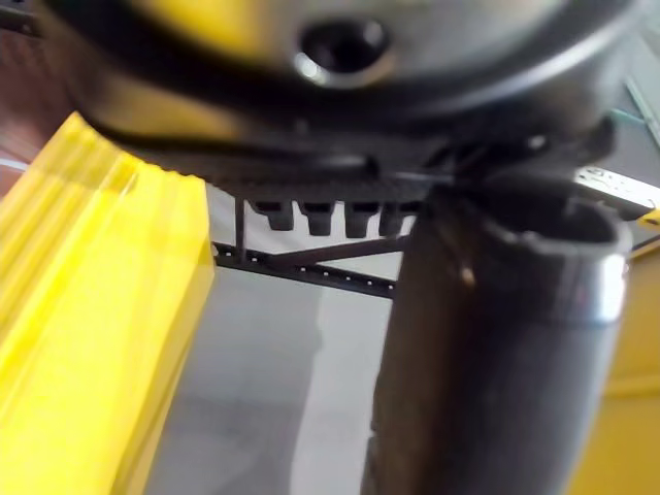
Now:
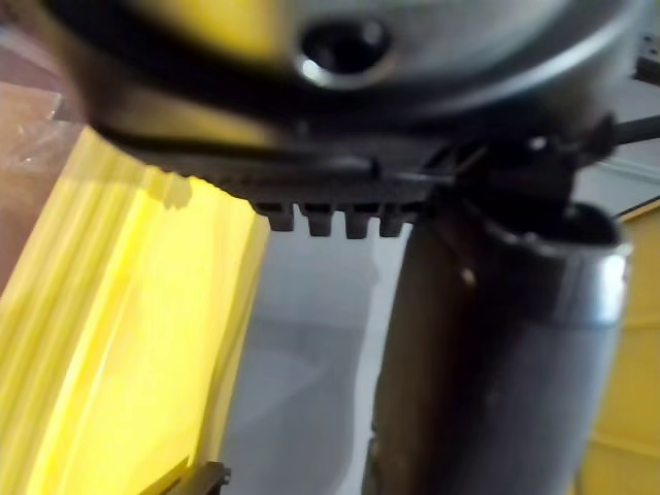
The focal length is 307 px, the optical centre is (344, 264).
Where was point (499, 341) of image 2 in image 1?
on the gripper
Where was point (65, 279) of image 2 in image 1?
out of view
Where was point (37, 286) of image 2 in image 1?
out of view
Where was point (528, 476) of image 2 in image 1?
on the gripper
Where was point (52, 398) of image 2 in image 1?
out of view
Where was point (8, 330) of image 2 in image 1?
out of view
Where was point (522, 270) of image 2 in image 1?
on the gripper
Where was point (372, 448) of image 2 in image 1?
on the gripper
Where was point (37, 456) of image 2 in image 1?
out of view
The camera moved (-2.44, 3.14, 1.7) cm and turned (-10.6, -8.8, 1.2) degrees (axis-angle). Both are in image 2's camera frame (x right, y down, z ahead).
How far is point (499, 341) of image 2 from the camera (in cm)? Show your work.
In image 1: it moves with the camera, so can't triangulate
Depth by eye ≈ 4.9 cm
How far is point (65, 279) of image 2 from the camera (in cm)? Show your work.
In image 1: out of view, so can't triangulate
Depth by eye ≈ 14.7 cm
